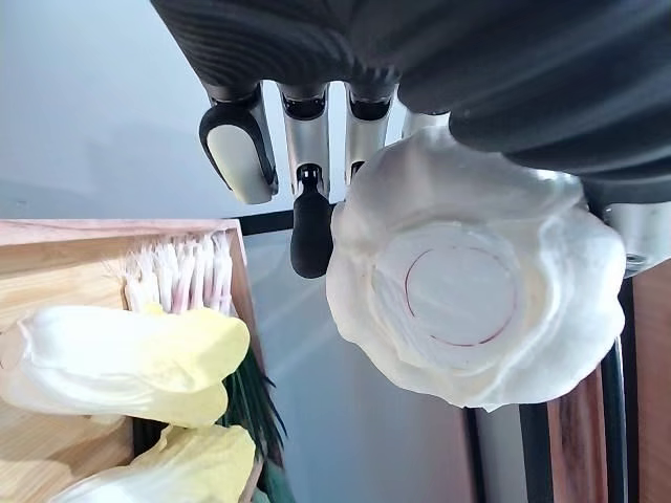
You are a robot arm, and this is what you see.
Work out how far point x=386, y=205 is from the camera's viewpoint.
0.09 meters
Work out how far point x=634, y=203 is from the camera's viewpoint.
0.07 meters
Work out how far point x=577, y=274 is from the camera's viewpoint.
0.07 meters
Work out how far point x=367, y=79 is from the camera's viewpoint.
0.10 meters
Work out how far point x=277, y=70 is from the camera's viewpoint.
0.08 meters
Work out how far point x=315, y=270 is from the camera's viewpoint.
0.13 meters
